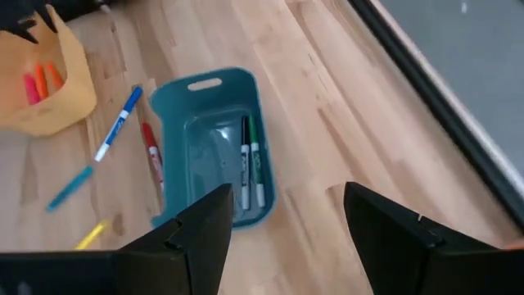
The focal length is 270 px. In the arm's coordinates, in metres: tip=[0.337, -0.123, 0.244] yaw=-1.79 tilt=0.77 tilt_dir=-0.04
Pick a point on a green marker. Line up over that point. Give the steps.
Green marker: at (257, 167)
Where the gripper would land: (308, 237)
Offset right in the picture ≈ -0.065 m
Offset up in the picture ≈ 0.092 m
Picture right, in the arm's axes = (cos(yaw), sin(yaw)) = (cos(-1.79), sin(-1.79)) = (-0.217, -0.976)
Picture up, in the arm's axes = (-sin(yaw), cos(yaw)) = (0.976, -0.217)
Move = offset right × picture right + offset up × picture up = -0.065 × (-0.217, -0.976) + 0.092 × (0.976, -0.217) = (0.104, 0.043) m
New position = tip + move = (0.337, -0.123) + (0.104, 0.043) = (0.441, -0.080) m
Length of the move = √(0.104² + 0.043²) = 0.113 m
Lined up before the move (within 0.02 m)? 0.113 ≥ 0.02, so no
